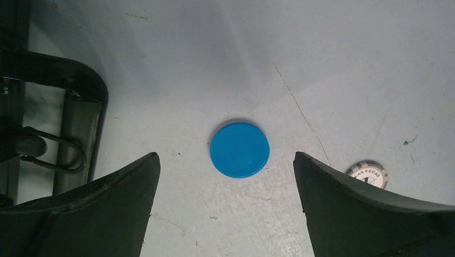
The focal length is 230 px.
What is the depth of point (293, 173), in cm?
20.6
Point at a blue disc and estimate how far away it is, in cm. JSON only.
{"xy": [239, 149], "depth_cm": 19.3}
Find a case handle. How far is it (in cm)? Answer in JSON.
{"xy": [53, 144], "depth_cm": 17.4}
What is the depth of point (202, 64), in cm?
17.3
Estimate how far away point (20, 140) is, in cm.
16.1
